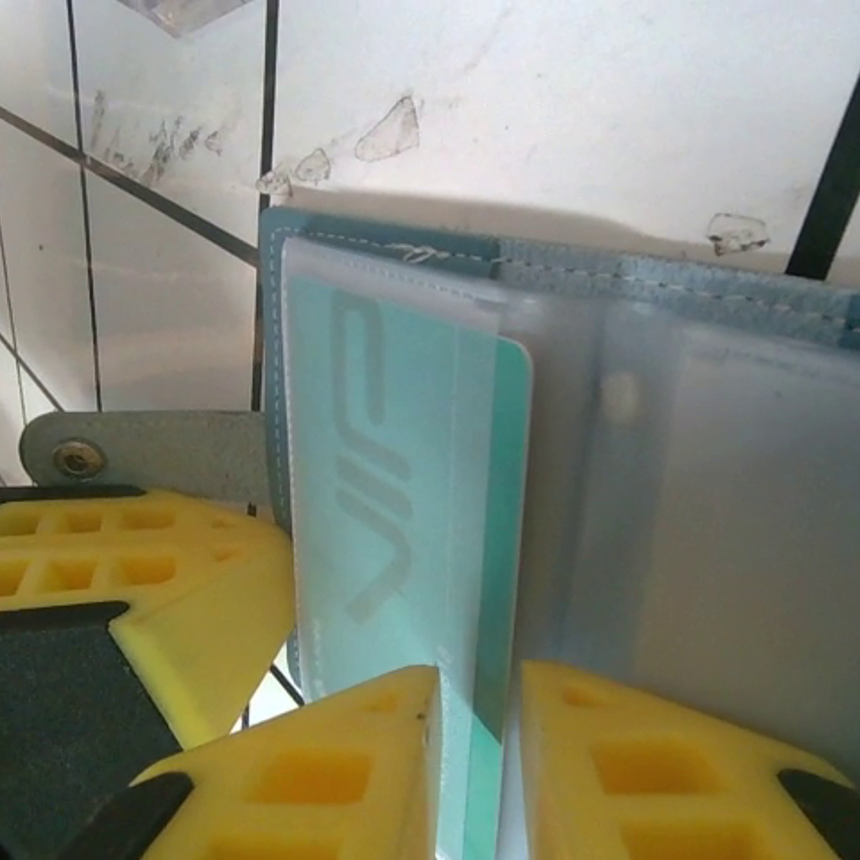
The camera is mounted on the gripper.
the sleeved teal card near (502, 470) sideways correction ... Right: 0.2cm.
the sleeved teal card near (502, 470) camera distance ... 8.3cm.
